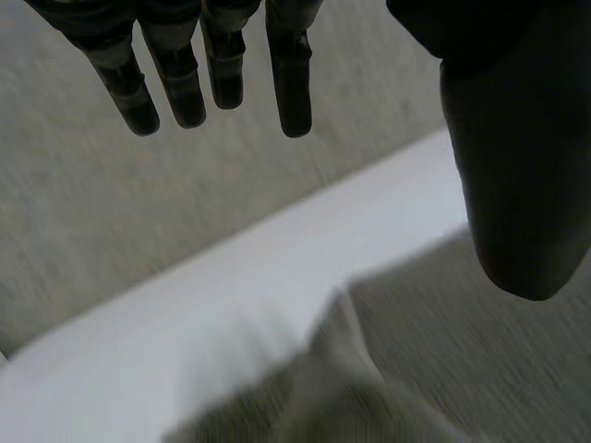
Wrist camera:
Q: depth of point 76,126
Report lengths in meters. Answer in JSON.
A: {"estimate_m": 0.543}
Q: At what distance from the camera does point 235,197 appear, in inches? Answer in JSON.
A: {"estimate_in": 26.9}
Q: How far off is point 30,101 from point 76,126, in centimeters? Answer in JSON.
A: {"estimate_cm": 6.2}
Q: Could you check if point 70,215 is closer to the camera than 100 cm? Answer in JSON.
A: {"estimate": true}
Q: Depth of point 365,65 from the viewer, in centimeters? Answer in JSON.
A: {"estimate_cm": 72.3}
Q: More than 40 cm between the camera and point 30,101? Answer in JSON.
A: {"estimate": true}
